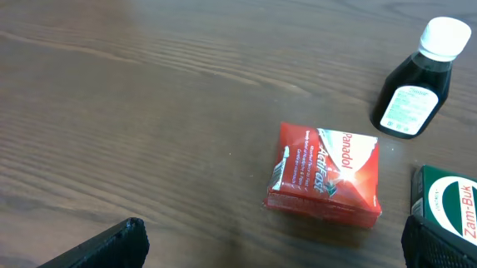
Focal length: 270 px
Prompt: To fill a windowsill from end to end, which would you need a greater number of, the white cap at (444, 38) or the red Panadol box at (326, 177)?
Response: the white cap

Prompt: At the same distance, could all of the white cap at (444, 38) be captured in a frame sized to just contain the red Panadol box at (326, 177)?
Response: yes

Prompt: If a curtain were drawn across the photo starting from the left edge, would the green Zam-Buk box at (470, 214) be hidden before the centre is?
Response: no

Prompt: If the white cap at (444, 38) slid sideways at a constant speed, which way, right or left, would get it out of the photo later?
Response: left

